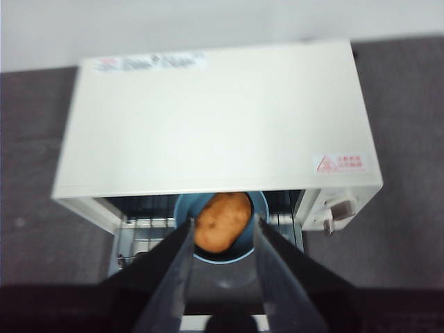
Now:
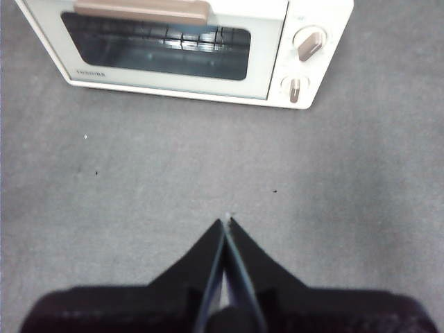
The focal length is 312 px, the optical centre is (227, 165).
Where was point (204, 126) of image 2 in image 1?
hidden
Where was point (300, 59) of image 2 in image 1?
[335, 218]
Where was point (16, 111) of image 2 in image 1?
[71, 264]
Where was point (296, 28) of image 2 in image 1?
[328, 198]
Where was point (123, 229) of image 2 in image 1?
out of view
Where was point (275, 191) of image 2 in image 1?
hidden
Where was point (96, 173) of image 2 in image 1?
hidden
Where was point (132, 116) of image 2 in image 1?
hidden
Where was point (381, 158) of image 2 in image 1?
[421, 266]
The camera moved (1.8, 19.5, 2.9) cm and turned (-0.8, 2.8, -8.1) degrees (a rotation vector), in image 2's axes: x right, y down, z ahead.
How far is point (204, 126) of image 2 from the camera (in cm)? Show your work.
Match in image 1: hidden, so can't triangulate
Depth ≈ 47.3 cm
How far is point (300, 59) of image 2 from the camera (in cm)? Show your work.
Match in image 1: (335, 218)
Lens distortion: small
With the camera's turn undone = (335, 218) rotated by (0.8, -2.8, 8.1) degrees = (310, 226)
Shift in y = 226 − 59 = 167 px
Pixels from centre = 226 − 165 = 61 px
Depth = (focal length × move down − pixels from centre × move ahead) ÷ shift = (312 × 19.5 − 61 × 2.9) ÷ 167 = (6084 − 176.9) ÷ 167 = 5907.1 ÷ 167 = 35.4 cm
